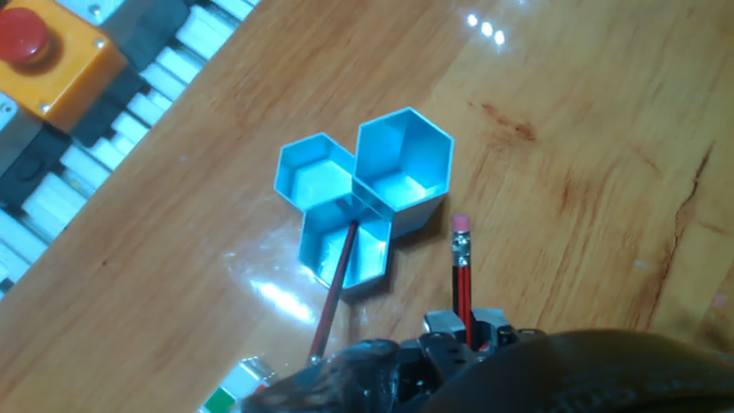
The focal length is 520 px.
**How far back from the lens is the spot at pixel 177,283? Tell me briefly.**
Maybe 15.4 inches.

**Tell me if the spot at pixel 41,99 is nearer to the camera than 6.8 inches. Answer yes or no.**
no

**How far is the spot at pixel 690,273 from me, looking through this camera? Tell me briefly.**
Maybe 16.0 inches.

